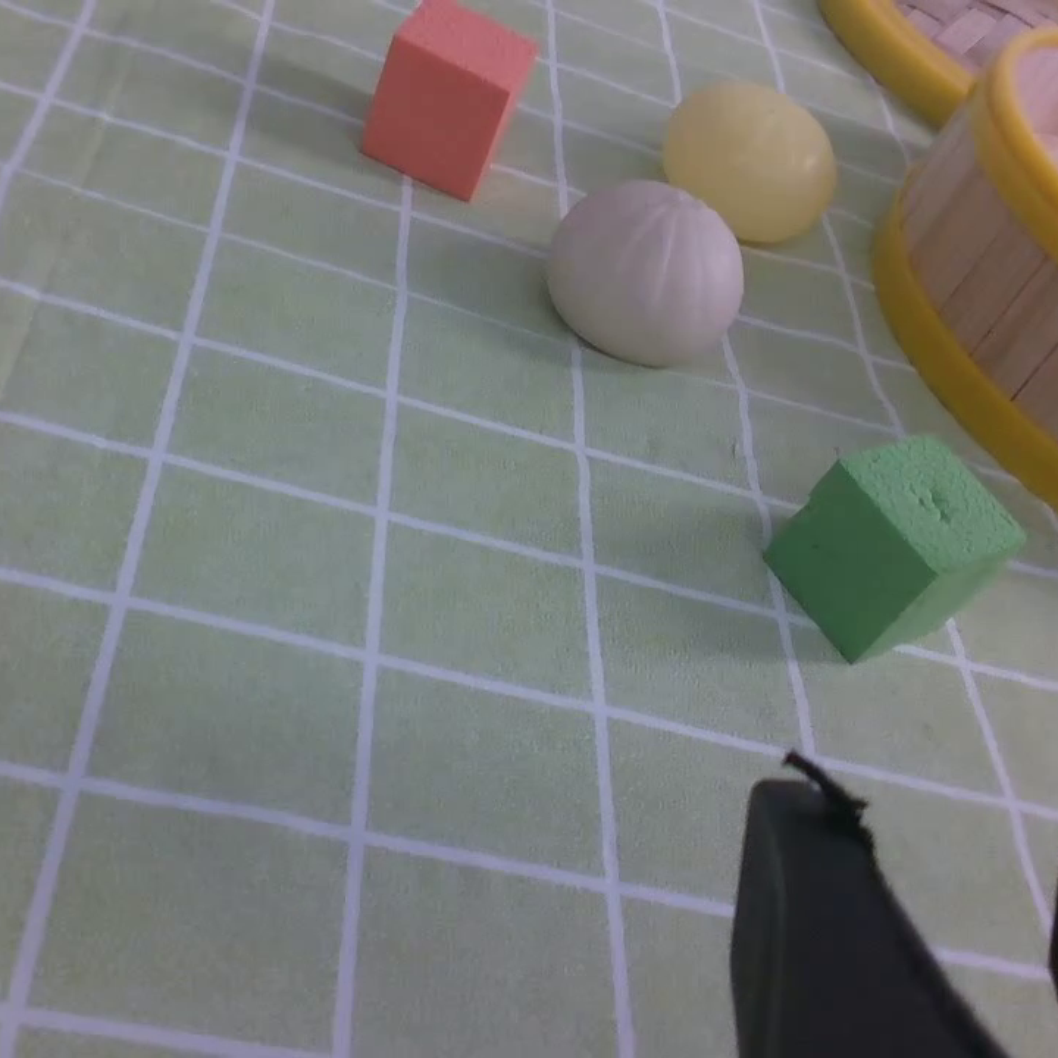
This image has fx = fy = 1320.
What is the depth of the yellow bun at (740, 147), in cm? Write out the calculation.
Actual size ≈ 5.4 cm
Opposite edges: (684, 101), (820, 214)
Apparent size = √((820 − 684)² + (214 − 101)²) = 177 px
Depth = focal length × actual size / apparent size = 1320 × 5.4 / 177 = 40.3 cm
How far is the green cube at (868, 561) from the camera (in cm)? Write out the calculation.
Actual size ≈ 4.8 cm
Opposite edges: (810, 615), (969, 471)
Apparent size = √((969 − 810)² + (615 − 471)²) = 215 px
Depth = focal length × actual size / apparent size = 1320 × 4.8 / 215 = 29.5 cm
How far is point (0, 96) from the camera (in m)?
0.33
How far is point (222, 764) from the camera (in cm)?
22.7
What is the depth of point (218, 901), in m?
0.21
